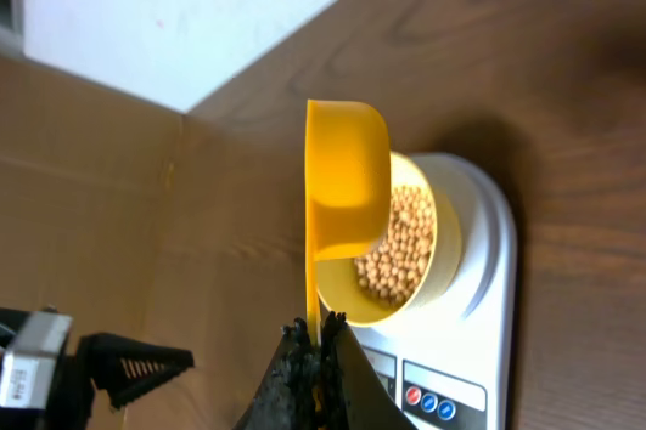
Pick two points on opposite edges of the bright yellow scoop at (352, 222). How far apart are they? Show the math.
Physical size ≈ 2.6 cm
Opposite edges: (305, 222), (387, 222)
Size in pixels = 387 - 305 = 82 px
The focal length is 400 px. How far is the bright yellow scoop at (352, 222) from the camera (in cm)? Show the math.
Distance = focal length * physical size / size in pixels = 400 * 2.6 / 82 = 12.7 cm
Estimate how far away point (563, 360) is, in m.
0.233
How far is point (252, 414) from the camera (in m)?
0.063
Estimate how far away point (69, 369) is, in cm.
27.8
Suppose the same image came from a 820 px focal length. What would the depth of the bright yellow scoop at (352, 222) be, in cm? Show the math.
Distance = focal length * physical size / size in pixels = 820 * 2.6 / 82 = 26.0 cm
